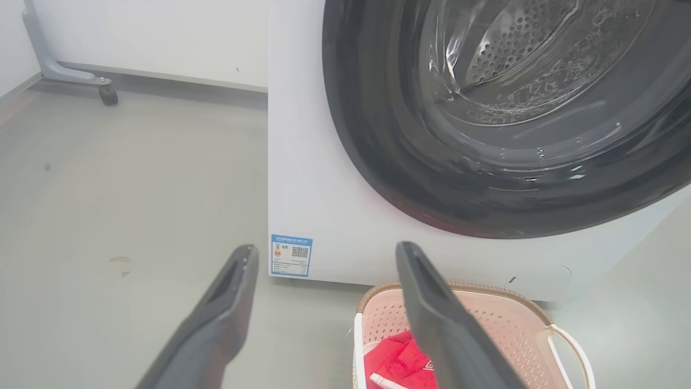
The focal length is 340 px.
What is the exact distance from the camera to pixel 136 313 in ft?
1.841

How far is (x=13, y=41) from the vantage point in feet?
3.092

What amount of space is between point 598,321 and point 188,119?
1203mm

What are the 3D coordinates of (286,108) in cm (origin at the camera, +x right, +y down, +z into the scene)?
(-6.9, -10.0, 41.2)

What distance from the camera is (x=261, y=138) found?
3.461 feet

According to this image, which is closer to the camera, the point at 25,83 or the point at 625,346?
the point at 625,346

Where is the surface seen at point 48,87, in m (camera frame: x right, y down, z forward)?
(-0.962, -0.350, 1.085)

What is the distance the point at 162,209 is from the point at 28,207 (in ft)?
0.929

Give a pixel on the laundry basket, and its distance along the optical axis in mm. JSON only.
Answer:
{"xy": [519, 321], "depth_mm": 532}

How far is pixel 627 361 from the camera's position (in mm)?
653

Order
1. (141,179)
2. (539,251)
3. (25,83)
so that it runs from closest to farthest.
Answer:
(539,251), (141,179), (25,83)

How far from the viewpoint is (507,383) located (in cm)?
5.9

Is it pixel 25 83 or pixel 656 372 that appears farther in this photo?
pixel 25 83

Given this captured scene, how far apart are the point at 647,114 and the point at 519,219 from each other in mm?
169

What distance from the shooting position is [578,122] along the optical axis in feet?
1.382

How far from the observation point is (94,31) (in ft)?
3.368

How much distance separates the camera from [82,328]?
524 millimetres

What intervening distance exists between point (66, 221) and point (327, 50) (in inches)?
27.49
